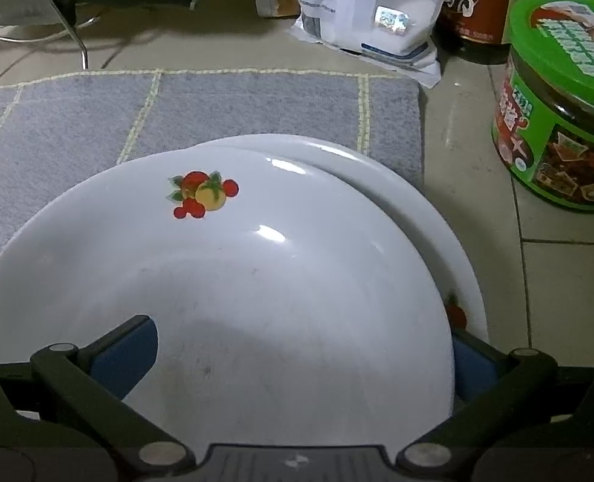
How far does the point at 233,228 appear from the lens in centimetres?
17.2

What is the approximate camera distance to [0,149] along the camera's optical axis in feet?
0.946

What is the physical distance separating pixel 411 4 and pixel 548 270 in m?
0.163

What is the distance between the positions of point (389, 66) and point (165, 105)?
148 millimetres

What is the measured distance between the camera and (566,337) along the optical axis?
0.172 m

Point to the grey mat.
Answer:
(83, 131)

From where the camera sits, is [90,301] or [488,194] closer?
[90,301]

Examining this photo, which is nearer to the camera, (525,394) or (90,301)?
(525,394)

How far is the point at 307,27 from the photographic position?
0.284 m

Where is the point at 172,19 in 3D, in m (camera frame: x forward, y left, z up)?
(0.338, 0.106, 0.186)

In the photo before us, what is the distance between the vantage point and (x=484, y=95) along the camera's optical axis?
25.1cm

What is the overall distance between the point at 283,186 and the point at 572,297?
142 mm

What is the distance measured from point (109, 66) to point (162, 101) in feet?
0.271

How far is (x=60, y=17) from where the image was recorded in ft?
0.910

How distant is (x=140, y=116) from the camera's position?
277mm

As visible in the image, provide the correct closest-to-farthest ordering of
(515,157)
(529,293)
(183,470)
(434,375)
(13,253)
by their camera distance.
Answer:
(183,470)
(434,375)
(13,253)
(529,293)
(515,157)

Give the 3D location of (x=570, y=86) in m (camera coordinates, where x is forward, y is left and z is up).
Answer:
(0.150, -0.110, 0.061)

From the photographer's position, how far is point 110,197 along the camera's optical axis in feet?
0.549
